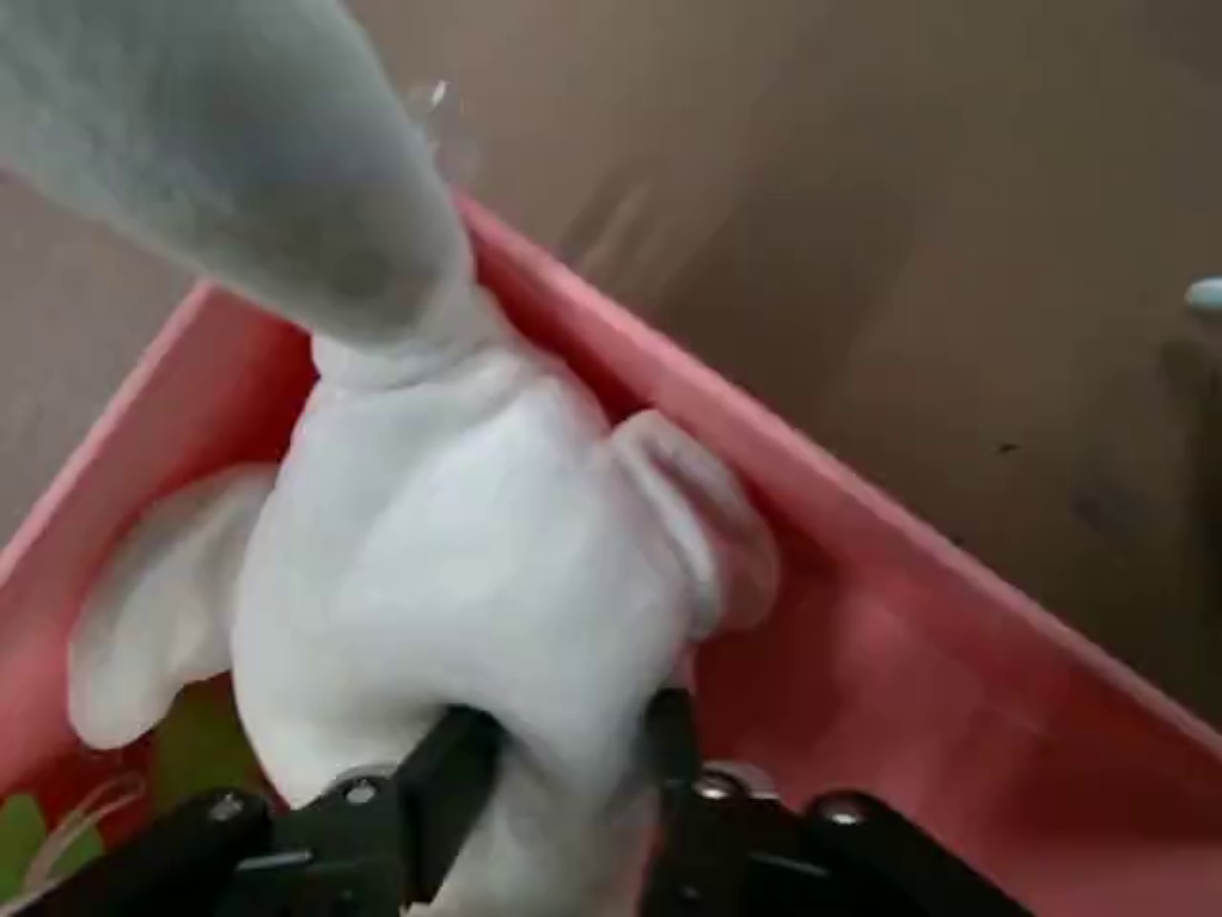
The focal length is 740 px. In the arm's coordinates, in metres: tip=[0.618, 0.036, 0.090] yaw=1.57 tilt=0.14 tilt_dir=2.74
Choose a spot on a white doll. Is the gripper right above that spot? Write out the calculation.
White doll: at (455, 539)
Going straight down, the gripper lands at: (573, 720)
Gap right in the image ≈ -0.022 m
Gap up in the image ≈ 0.040 m
Image right, in the arm's axes = (cos(yaw), sin(yaw)) = (cos(1.57), sin(1.57)) = (0.001, 1.000)
Image up, in the arm's axes = (-sin(yaw), cos(yaw)) = (-1.000, 0.001)
Move = gap right × image right + gap up × image up = -0.022 × (0.001, 1.000) + 0.040 × (-1.000, 0.001) = (-0.040, -0.022) m
Goal = tip + move = (0.618, 0.036) + (-0.040, -0.022) = (0.578, 0.014) m
Length of the move = √((-0.040)² + (-0.022)²) = 0.046 m
Lined up (within 0.02 m)? 0.046 ≥ 0.02, so no
